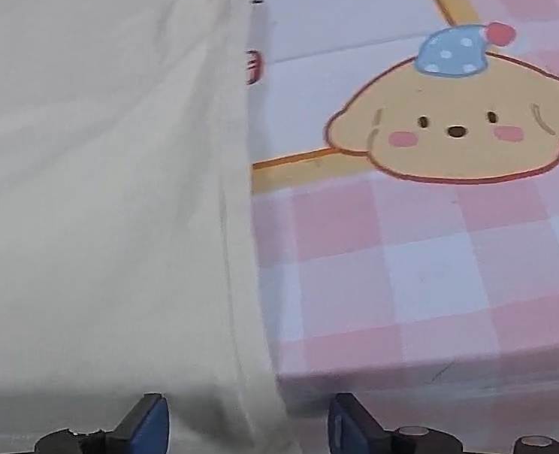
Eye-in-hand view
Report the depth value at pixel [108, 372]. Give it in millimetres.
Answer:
158 millimetres
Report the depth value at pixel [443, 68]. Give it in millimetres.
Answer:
206 millimetres
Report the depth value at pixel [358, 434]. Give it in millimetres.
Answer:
102 millimetres
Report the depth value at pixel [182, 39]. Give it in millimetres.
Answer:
250 millimetres
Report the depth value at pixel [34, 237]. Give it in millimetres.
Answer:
200 millimetres
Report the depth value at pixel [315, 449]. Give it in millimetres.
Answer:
160 millimetres
